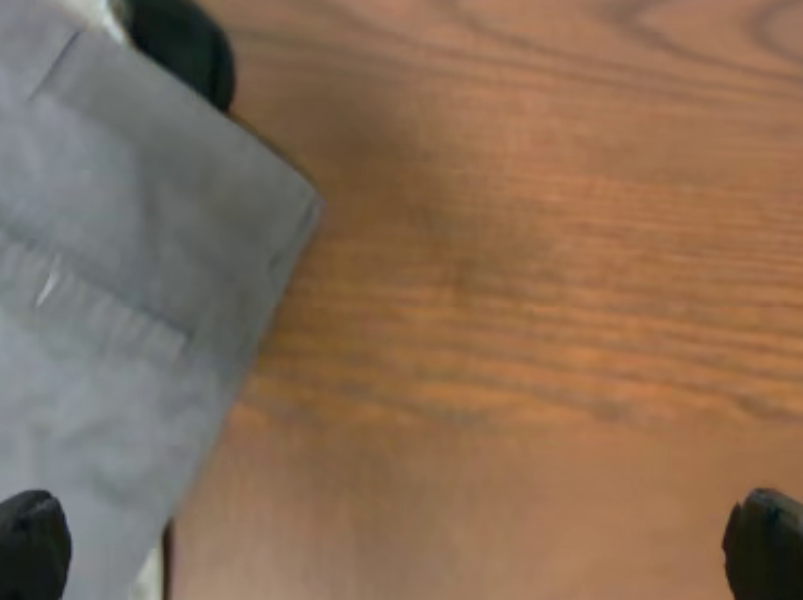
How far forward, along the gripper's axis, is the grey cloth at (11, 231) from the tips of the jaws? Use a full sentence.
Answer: Depth-wise, along the approach, the grey cloth at (11, 231) lies in front of the fingers by 21.0 centimeters.
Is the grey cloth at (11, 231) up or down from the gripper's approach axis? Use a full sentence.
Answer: To aim directly at the grey cloth at (11, 231), the end effector must shift, in its own frame, down.
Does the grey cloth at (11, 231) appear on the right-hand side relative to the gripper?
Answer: no
